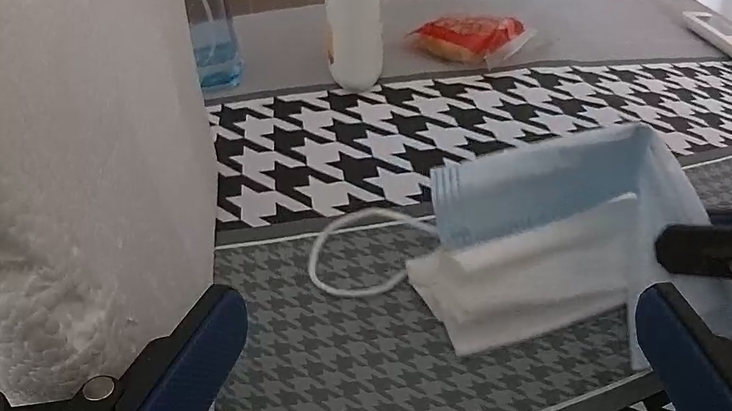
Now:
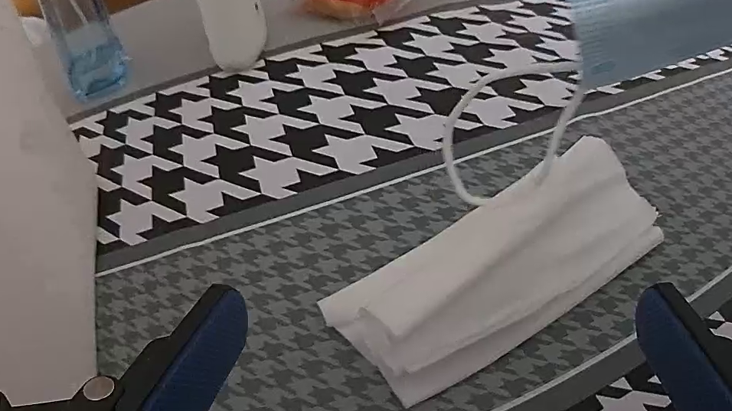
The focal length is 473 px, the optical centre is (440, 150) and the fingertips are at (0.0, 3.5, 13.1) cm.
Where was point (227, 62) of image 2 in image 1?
[346, 81]
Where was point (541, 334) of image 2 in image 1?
[578, 354]
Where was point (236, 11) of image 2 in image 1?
[363, 37]
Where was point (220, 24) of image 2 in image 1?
[345, 47]
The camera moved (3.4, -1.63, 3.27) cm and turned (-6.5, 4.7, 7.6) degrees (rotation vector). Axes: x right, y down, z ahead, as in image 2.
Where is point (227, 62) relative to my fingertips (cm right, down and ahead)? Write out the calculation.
In image 1: (346, 81)
Lens distortion: too large to triangulate
Depth: about 25.2 cm
Right of the camera: about -12.4 cm
Down from the camera: about -5.1 cm
From the fingertips = (right, down, depth) - fingertips = (-12.4, -5.1, 25.2) - (0.0, 3.5, 13.1) = (-12.4, -8.6, 12.1) cm
Between the fingers? no
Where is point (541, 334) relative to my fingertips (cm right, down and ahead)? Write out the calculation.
In image 1: (578, 354)
Lens distortion: too large to triangulate
Depth: about 14.9 cm
Right of the camera: about 3.4 cm
Down from the camera: about 6.3 cm
From the fingertips = (right, down, depth) - fingertips = (3.4, 6.3, 14.9) - (0.0, 3.5, 13.1) = (3.4, 2.8, 1.8) cm
Between the fingers? no
